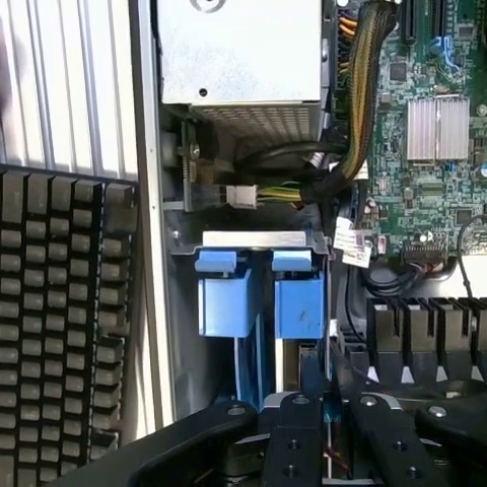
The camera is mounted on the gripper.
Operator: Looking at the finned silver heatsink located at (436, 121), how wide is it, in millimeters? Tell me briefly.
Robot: Something like 43 mm.
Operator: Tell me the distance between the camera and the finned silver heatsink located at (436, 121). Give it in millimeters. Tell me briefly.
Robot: Roughly 288 mm from the viewpoint.
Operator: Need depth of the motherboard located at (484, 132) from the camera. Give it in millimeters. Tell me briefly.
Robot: About 294 mm from the camera.
